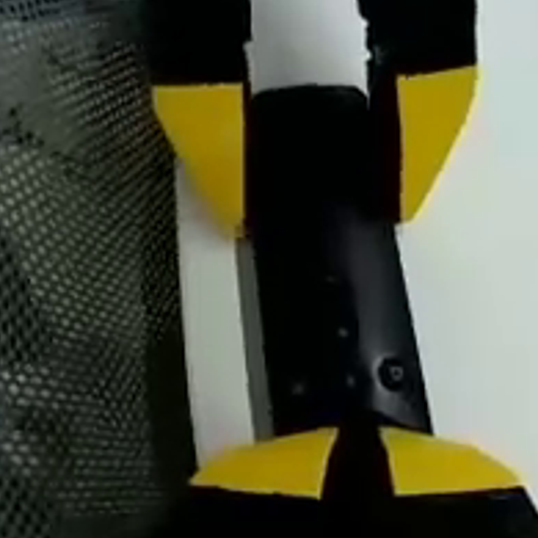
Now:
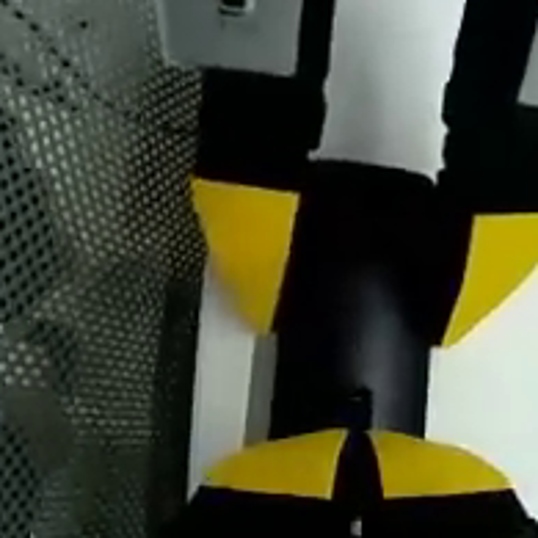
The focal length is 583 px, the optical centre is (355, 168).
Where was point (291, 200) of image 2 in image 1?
[236, 91]
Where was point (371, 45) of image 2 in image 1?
[288, 6]
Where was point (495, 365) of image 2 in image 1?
[462, 252]
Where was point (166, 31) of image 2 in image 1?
out of view
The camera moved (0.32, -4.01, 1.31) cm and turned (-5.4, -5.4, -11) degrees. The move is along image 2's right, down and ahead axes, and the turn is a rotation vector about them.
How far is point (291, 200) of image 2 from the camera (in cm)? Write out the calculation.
Same point in image 1: (236, 91)
Lens distortion: small
Corrected for the turn = (236, 91) rotated by (5.4, 5.4, 11) degrees = (312, 20)
Shift in y = 20 - 200 = -180 px
Pixels from centre = 20 - 168 = -148 px
Depth = (focal length × move down - pixels from centre × move ahead) / shift = (583 × (-4.01) - (-148) × 1.31) / (-180) = (-2337.83 - (-193.88)) / (-180) = -2143.95 / (-180) = 11.9 cm
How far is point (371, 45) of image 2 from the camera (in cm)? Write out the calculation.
Same point in image 1: (288, 6)
Lens distortion: small
Corrected for the turn = (288, 6) rotated by (5.4, 5.4, 11) degrees = (380, -59)
Shift in y = -59 - 45 = -104 px
Pixels from centre = -59 - 168 = -227 px
Depth = (focal length × move down - pixels from centre × move ahead) / shift = (583 × (-4.01) - (-227) × 1.31) / (-104) = (-2337.83 - (-297.37)) / (-104) = -2040.46 / (-104) = 19.6 cm
